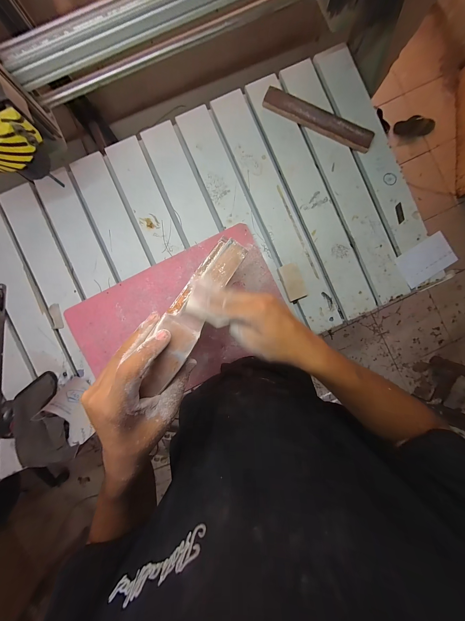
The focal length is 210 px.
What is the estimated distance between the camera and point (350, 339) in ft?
4.421

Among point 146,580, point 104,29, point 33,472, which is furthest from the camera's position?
point 33,472

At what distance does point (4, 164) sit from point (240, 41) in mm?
903

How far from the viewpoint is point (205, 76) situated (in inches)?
31.30

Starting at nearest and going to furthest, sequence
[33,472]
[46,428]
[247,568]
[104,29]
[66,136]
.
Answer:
[247,568]
[104,29]
[46,428]
[66,136]
[33,472]

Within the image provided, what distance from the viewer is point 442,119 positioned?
49.30 inches

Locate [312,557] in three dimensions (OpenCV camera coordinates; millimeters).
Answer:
(61, 187, 159)

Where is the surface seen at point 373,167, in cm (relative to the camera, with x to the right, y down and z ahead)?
(38.2, -38.9, 57.1)

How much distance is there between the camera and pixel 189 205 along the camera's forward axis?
570mm

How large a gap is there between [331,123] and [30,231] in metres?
0.851

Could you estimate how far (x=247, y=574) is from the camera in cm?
15.9

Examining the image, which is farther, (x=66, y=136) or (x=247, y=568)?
(x=66, y=136)

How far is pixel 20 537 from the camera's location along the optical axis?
1.160m

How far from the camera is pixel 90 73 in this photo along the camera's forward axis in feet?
1.338

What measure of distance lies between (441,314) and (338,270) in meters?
1.323

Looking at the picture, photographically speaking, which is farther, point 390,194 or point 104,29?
point 390,194

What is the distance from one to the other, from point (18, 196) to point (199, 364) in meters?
0.658

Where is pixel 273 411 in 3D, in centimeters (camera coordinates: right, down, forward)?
(6.4, 15.5, 32.4)

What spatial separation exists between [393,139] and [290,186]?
1.390m

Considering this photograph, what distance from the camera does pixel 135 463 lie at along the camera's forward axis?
21.8 cm

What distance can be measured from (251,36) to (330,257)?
0.849 meters

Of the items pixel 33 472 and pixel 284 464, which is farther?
pixel 33 472

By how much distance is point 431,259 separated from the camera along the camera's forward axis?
569 millimetres
